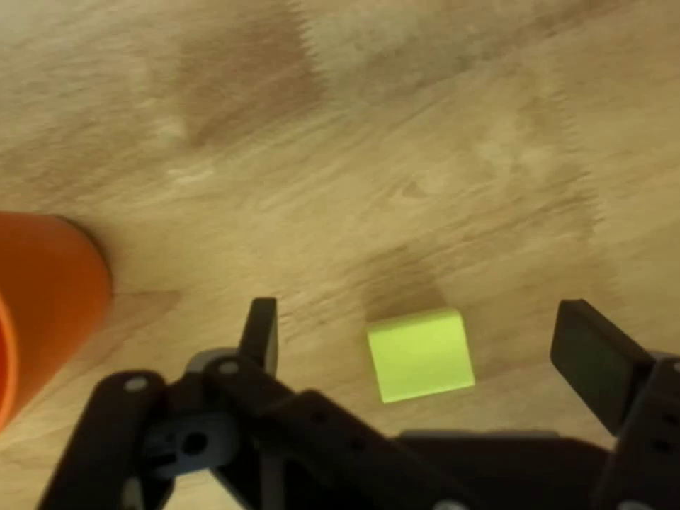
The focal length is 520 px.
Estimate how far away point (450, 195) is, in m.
0.204
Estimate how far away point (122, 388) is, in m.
0.105
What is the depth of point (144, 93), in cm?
20.1
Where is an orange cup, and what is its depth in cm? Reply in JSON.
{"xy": [54, 270], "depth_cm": 16.5}
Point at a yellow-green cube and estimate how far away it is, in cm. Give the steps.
Position in the image: (421, 357)
Edges: (373, 365), (468, 345)
Apparent span = √((468 - 373)² + (365 - 345)²) = 97 px
Physical span ≈ 3.4 cm
Depth = focal length · physical span / apparent span = 520 · 3.4 / 97 = 18.2 cm
